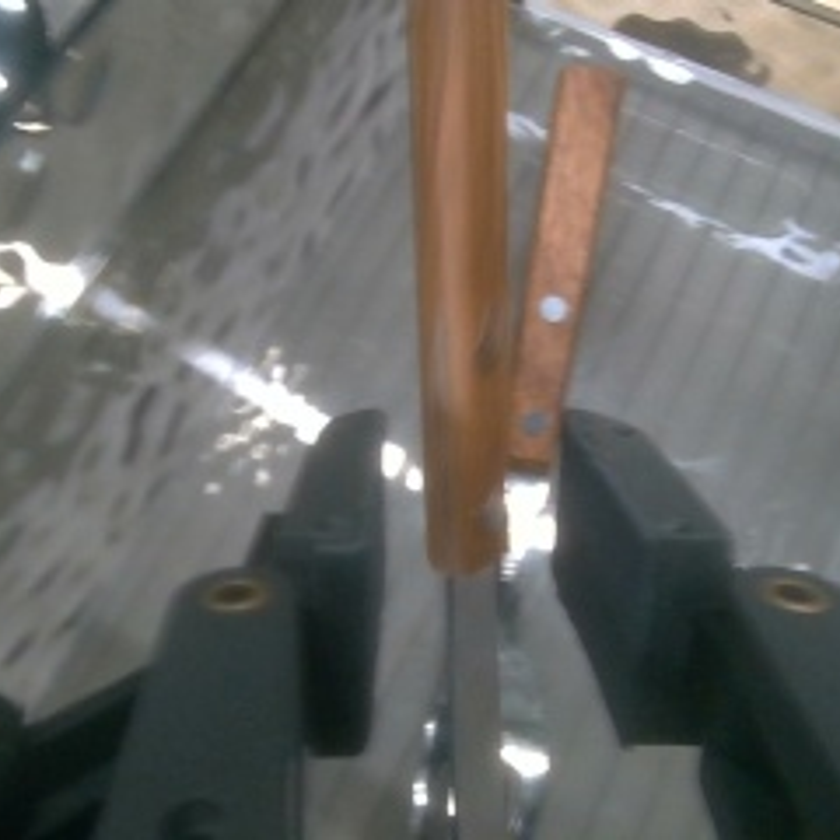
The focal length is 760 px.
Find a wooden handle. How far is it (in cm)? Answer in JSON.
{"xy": [589, 92], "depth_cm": 18.1}
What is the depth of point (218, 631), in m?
0.065
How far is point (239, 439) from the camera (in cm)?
18.9
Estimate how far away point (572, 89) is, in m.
0.182
